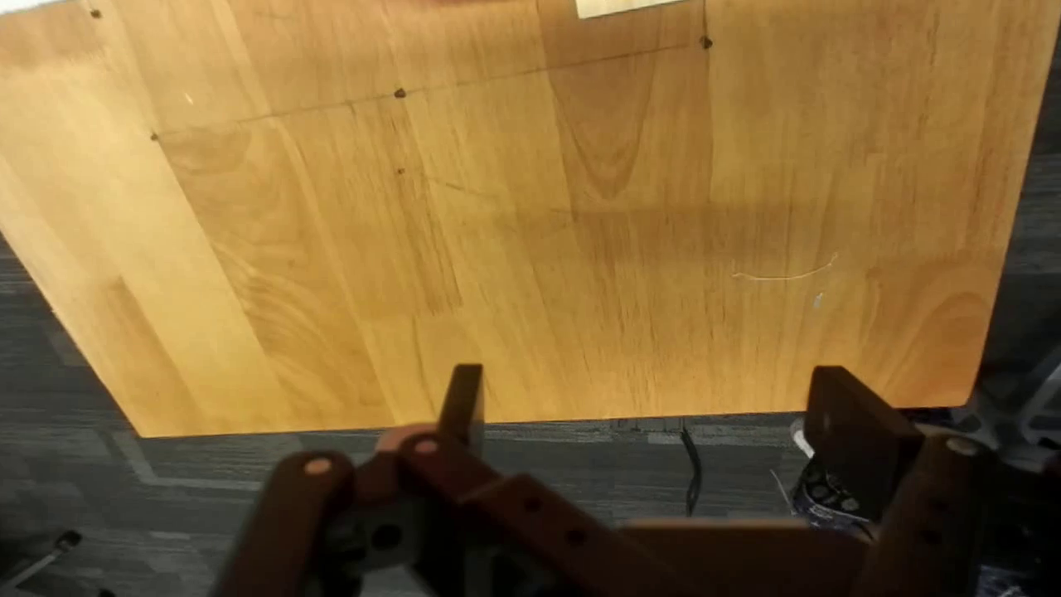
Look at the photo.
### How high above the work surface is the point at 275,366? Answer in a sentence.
The point at 275,366 is 0 millimetres above the work surface.

